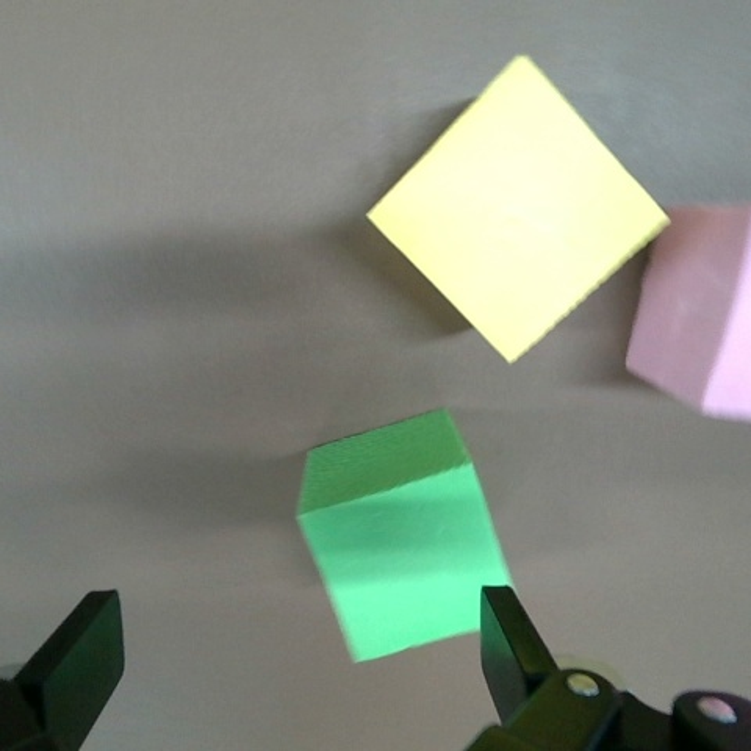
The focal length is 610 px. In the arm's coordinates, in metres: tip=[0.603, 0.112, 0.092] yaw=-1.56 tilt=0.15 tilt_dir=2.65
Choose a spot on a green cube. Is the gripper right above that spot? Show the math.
Green cube: at (395, 520)
Going straight down, the gripper lands at: (315, 532)
Gap right in the image ~ 0.026 m
Gap up in the image ~ 0.004 m
Image right, in the arm's axes = (cos(yaw), sin(yaw)) = (cos(-1.56), sin(-1.56)) = (0.011, -1.000)
Image up, in the arm's axes = (-sin(yaw), cos(yaw)) = (1.000, 0.011)
Move = gap right * image right + gap up * image up = 0.026 * (0.011, -1.000) + 0.004 * (1.000, 0.011) = (0.004, -0.026) m
Goal = tip + move = (0.603, 0.112) + (0.004, -0.026) = (0.607, 0.086) m
Distance to move = sqrt(0.004**2 + (-0.026)**2) = 0.026 m
Lined up (within 0.02 m)? 0.026 >= 0.02, so no
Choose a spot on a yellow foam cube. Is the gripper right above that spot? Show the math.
Yellow foam cube: at (517, 215)
Going straight down, the gripper lands at: (315, 532)
Gap right in the image ~ 0.059 m
Gap up in the image ~ 0.099 m
Image right, in the arm's axes = (cos(yaw), sin(yaw)) = (cos(-1.56), sin(-1.56)) = (0.011, -1.000)
Image up, in the arm's axes = (-sin(yaw), cos(yaw)) = (1.000, 0.011)
Move = gap right * image right + gap up * image up = 0.059 * (0.011, -1.000) + 0.099 * (1.000, 0.011) = (0.100, -0.058) m
Goal = tip + move = (0.603, 0.112) + (0.100, -0.058) = (0.703, 0.054) m
Distance to move = sqrt(0.100**2 + (-0.058)**2) = 0.116 m
Lined up (within 0.02 m)? 0.116 >= 0.02, so no
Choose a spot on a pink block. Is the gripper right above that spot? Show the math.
Pink block: at (736, 329)
Going straight down, the gripper lands at: (315, 532)
Gap right in the image ~ 0.126 m
Gap up in the image ~ 0.067 m
Image right, in the arm's axes = (cos(yaw), sin(yaw)) = (cos(-1.56), sin(-1.56)) = (0.011, -1.000)
Image up, in the arm's axes = (-sin(yaw), cos(yaw)) = (1.000, 0.011)
Move = gap right * image right + gap up * image up = 0.126 * (0.011, -1.000) + 0.067 * (1.000, 0.011) = (0.068, -0.125) m
Goal = tip + move = (0.603, 0.112) + (0.068, -0.125) = (0.671, -0.013) m
Distance to move = sqrt(0.068**2 + (-0.125)**2) = 0.142 m
Lined up (within 0.02 m)? 0.142 >= 0.02, so no
